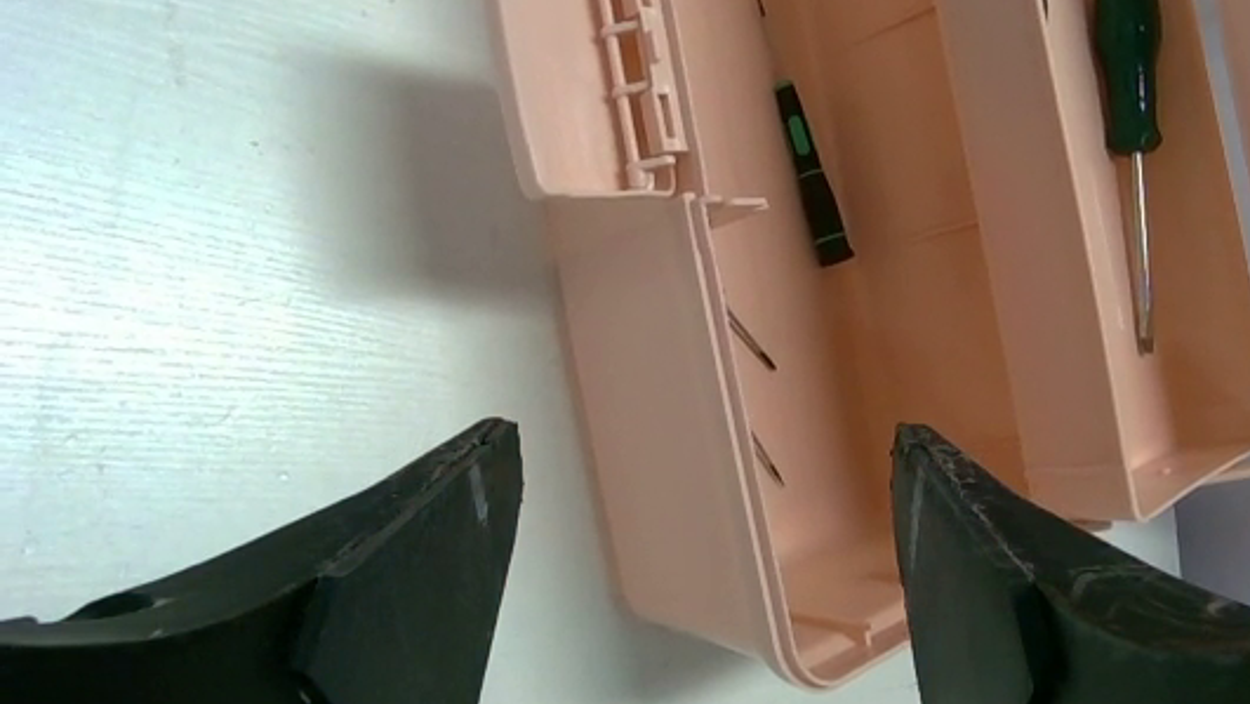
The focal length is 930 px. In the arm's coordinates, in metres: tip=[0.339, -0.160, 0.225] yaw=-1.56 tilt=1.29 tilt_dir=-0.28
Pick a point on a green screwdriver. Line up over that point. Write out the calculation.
Green screwdriver: pixel (1126, 10)
Going straight down, the gripper lands at: (267, 519)
Offset right in the picture: about 0.304 m
Offset up in the picture: about 0.253 m
Picture right, in the arm's axes = (cos(yaw), sin(yaw)) = (cos(-1.56), sin(-1.56)) = (0.011, -1.000)
Picture up, in the arm's axes = (-sin(yaw), cos(yaw)) = (1.000, 0.011)
Move = offset right * picture right + offset up * picture up = 0.304 * (0.011, -1.000) + 0.253 * (1.000, 0.011) = (0.256, -0.301) m
Target = tip + move = (0.339, -0.160) + (0.256, -0.301) = (0.595, -0.461) m
Distance to move = sqrt(0.256^2 + (-0.301)^2) = 0.395 m
Lined up to begin with (within 0.02 m)? 0.395 >= 0.02, so no
